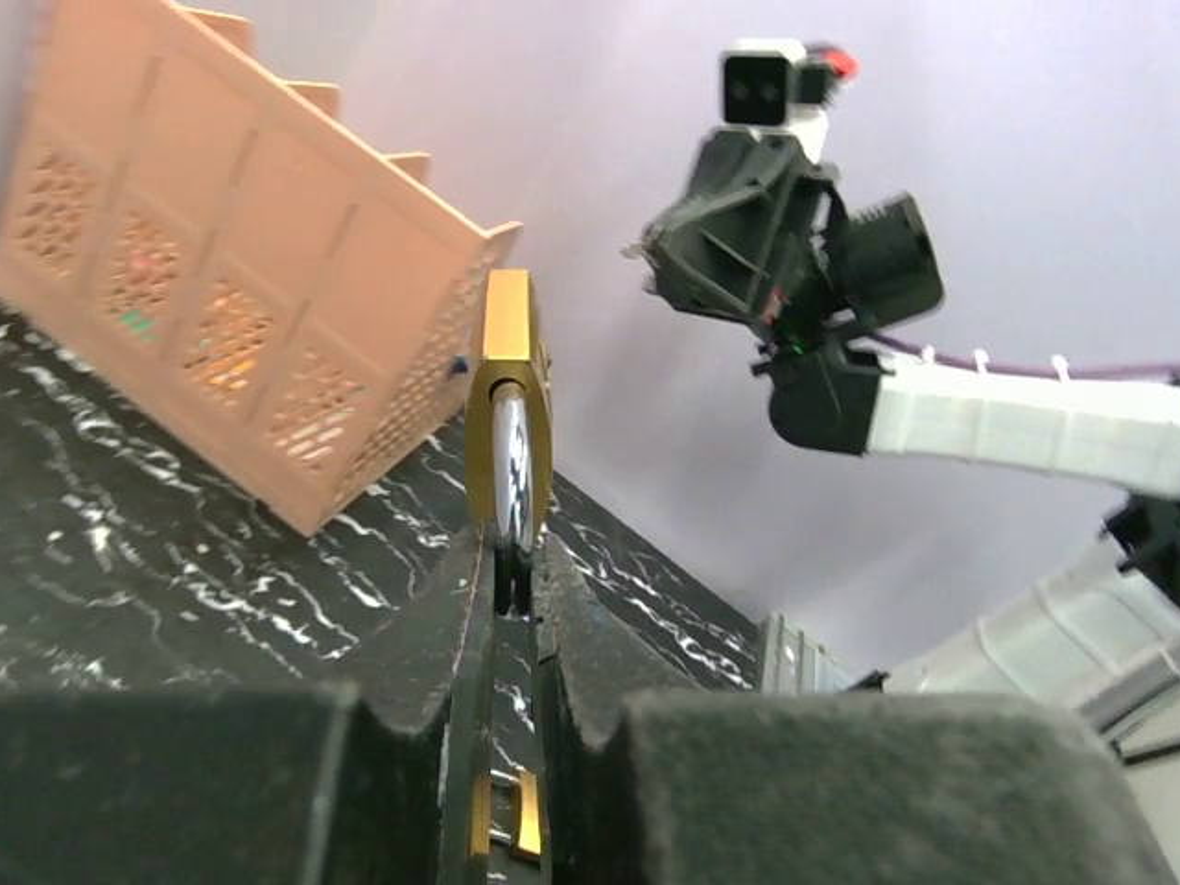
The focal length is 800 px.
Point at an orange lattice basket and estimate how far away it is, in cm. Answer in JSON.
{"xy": [236, 257], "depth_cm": 53.8}
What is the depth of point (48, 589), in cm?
46.2
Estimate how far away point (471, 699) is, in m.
0.076
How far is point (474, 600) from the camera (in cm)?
10.5
